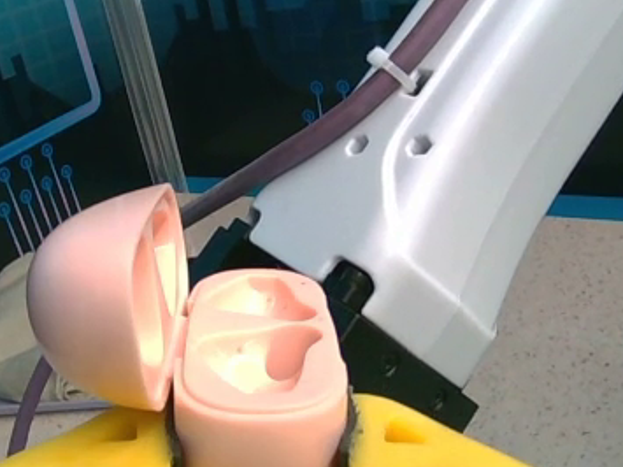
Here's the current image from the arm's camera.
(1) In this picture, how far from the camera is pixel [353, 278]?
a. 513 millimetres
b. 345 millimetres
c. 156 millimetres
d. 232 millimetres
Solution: c. 156 millimetres
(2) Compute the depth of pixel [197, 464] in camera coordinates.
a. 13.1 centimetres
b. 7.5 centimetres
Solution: b. 7.5 centimetres
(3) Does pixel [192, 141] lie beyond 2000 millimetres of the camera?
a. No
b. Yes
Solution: a. No
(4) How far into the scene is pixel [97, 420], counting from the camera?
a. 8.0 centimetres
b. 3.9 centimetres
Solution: a. 8.0 centimetres
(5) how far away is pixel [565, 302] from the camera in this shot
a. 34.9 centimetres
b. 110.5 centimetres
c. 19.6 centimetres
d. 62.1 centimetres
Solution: d. 62.1 centimetres
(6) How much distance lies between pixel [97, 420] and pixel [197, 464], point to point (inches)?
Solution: 0.5 inches
